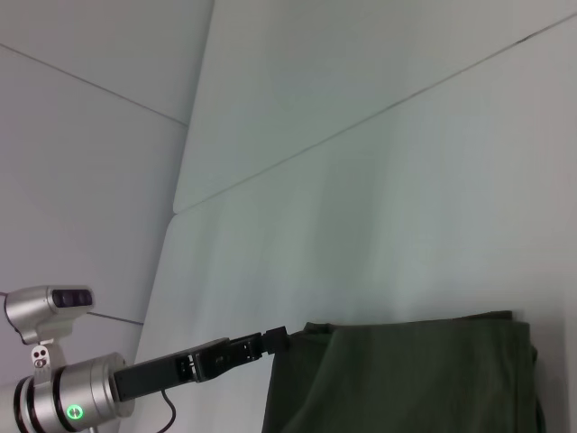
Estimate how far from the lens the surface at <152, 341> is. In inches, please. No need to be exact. 36 in
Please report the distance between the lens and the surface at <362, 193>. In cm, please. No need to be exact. 53 cm
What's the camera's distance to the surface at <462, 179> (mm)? 430 mm
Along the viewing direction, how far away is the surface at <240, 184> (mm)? 790 mm
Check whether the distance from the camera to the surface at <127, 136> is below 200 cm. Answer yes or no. Yes
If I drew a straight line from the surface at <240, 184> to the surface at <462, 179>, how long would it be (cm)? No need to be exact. 42 cm
